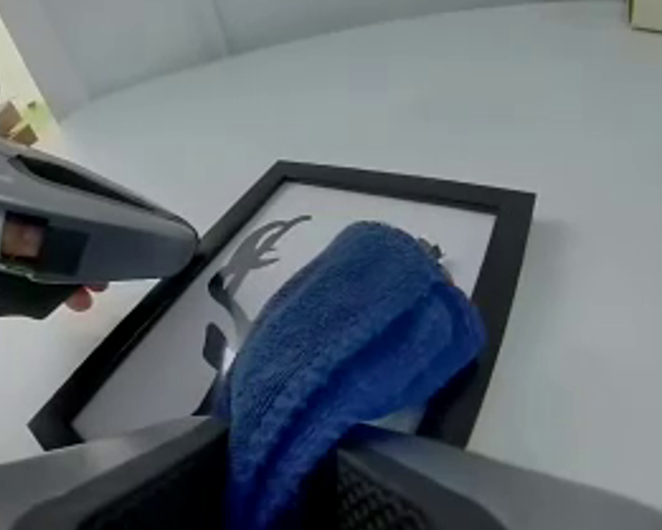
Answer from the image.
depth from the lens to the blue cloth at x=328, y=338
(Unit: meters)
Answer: around 0.100 m
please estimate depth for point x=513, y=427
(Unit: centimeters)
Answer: around 12.2 cm
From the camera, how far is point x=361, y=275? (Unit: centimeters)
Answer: around 11.1 cm
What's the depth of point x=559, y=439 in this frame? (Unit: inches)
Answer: around 4.6 in
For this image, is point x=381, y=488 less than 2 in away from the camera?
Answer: no
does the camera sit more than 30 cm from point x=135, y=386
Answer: no
